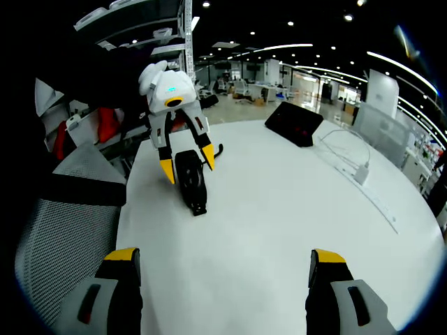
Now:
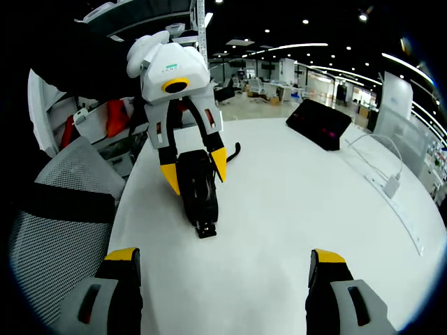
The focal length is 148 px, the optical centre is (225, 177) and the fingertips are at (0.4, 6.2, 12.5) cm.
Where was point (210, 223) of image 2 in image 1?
[202, 203]
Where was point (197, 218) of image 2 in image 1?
[191, 200]
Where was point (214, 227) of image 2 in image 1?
[204, 206]
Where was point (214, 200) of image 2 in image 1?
[204, 186]
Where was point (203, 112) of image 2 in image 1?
[194, 119]
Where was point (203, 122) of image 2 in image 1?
[194, 126]
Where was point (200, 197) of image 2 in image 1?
[193, 184]
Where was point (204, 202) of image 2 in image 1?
[196, 187]
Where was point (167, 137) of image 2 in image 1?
[165, 139]
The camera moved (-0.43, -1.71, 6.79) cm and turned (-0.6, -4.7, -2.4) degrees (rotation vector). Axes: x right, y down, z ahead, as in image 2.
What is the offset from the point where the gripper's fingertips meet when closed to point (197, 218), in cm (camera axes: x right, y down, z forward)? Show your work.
Match in image 1: (191, 200)
Lens distortion: small
With the camera's turn undone = (191, 200) rotated by (0.6, 4.7, 2.4) degrees = (203, 197)
Disparity in y = 197 − 218 = -21 px
Pixels from centre = 197 − 177 = 20 px
Depth = (focal length × move down − pixels from centre × move ahead) / disparity = (148 × (-1.71) − 20 × 6.79) / (-21) = (-253.08 − 135.8) / (-21) = -388.88 / (-21) = 18.5 cm
Right of the camera ≈ -3.6 cm
Down from the camera ≈ 5.4 cm
Offset = (right, down, depth) − fingertips = (-3.6, 5.4, 18.5) − (0.4, 6.2, 12.5) = (-4.0, -0.8, 6.0) cm
If I closed now, would that point be between the fingertips? no
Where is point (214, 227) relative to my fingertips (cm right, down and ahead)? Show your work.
Match in image 1: (204, 206)
Lens distortion: small
With the camera's turn undone = (204, 206) rotated by (0.6, 4.7, 2.4) degrees = (215, 204)
Disparity in y = 204 − 227 = -23 px
Pixels from centre = 204 − 177 = 27 px
Depth = (focal length × move down − pixels from centre × move ahead) / disparity = (148 × (-1.71) − 27 × 6.79) / (-23) = (-253.08 − 183.33) / (-23) = -436.41 / (-23) = 19.0 cm
Right of the camera ≈ -1.5 cm
Down from the camera ≈ 6.8 cm
Offset = (right, down, depth) − fingertips = (-1.5, 6.8, 19.0) − (0.4, 6.2, 12.5) = (-1.9, 0.6, 6.5) cm
If I closed now, would that point be between the fingertips? no
